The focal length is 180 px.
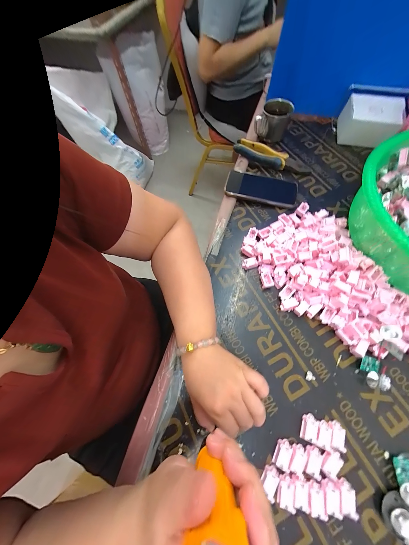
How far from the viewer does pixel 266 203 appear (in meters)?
0.42

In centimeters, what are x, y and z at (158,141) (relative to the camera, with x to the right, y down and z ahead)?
(-35.3, -99.6, 139.6)

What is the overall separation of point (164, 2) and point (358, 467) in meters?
1.32

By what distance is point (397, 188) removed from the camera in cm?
32.8

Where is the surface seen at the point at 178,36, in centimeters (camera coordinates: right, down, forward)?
(-10.0, -90.8, 70.7)

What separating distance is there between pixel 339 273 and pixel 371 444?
0.24 metres

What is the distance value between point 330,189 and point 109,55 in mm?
1377

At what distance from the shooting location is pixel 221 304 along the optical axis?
342 mm

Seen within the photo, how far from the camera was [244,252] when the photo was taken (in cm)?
37.4

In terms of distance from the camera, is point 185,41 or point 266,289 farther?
point 185,41

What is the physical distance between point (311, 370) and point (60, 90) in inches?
62.12

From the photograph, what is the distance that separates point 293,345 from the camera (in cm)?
30.8

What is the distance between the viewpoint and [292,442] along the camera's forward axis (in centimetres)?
25.7

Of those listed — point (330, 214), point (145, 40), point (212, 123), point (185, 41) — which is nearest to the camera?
point (330, 214)

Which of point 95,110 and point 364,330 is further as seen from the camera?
point 95,110

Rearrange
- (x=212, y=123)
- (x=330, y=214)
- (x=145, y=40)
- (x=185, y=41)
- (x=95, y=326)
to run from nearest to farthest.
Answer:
(x=95, y=326) → (x=330, y=214) → (x=185, y=41) → (x=212, y=123) → (x=145, y=40)

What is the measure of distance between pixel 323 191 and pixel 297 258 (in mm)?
225

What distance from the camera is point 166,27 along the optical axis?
663 millimetres

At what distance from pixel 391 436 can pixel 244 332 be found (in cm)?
23.5

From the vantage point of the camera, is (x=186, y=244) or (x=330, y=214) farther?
(x=330, y=214)

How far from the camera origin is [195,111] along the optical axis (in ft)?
3.04

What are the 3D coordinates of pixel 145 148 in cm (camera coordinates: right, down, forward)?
(-46.7, -98.3, 146.1)

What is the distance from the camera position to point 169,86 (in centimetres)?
89.9
